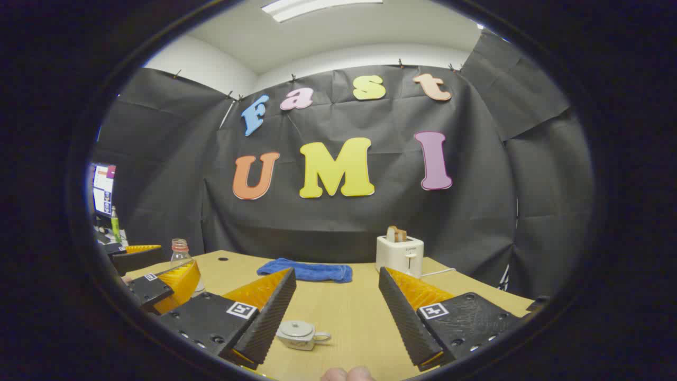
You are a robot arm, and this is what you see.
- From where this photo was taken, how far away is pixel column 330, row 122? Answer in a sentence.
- It's roughly 0.811 m from the lens.
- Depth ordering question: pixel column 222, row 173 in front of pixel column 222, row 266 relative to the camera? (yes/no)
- no
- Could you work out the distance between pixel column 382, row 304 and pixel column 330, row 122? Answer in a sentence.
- That's roughly 0.910 m.
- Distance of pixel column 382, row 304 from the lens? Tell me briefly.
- Approximately 0.351 m.
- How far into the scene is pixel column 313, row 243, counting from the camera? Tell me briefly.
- Roughly 0.731 m.
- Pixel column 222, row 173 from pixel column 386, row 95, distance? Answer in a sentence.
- My estimate is 1.110 m.
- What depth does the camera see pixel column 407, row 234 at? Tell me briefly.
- Close to 0.675 m.
